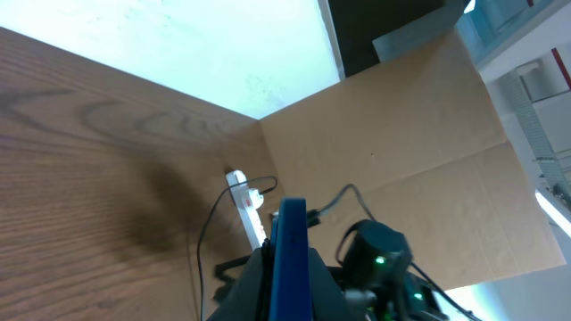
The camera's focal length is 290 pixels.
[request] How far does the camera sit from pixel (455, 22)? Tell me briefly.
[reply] About 37.5 inches.
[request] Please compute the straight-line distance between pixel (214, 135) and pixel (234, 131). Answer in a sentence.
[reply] That's roughly 5.6 inches.
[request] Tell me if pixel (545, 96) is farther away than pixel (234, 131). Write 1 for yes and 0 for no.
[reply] 1
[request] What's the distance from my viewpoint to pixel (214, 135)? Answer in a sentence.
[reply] I'd estimate 30.1 inches.
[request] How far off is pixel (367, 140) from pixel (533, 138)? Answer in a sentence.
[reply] I'd say 112.3 inches.
